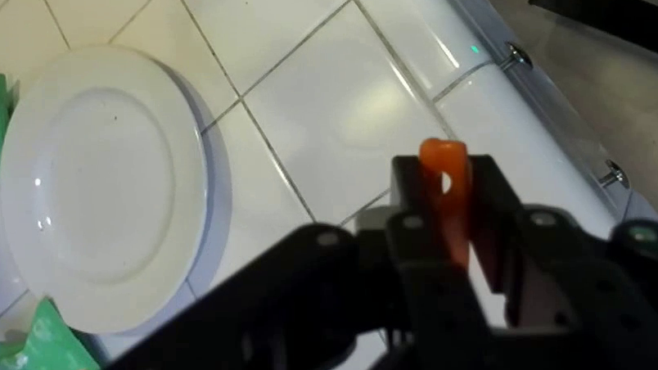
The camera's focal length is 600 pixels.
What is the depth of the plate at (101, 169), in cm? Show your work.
True size ≈ 20.7 cm
Edge pixels: (91, 47), (117, 332)
Size in pixels = √((117 - 91)² + (332 - 47)²) = 286 px
Depth = focal length · true size / size in pixels = 600 · 20.7 / 286 = 43.4 cm
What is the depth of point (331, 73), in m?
0.384
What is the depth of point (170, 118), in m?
0.414
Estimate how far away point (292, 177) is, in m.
0.392
